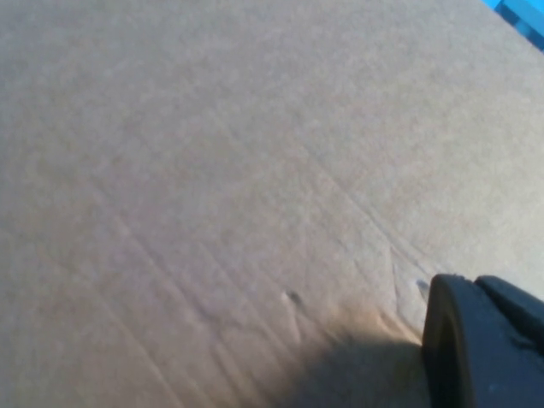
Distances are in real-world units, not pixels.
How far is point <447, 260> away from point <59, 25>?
177 mm
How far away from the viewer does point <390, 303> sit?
185 mm
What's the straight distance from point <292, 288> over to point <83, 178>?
77 mm
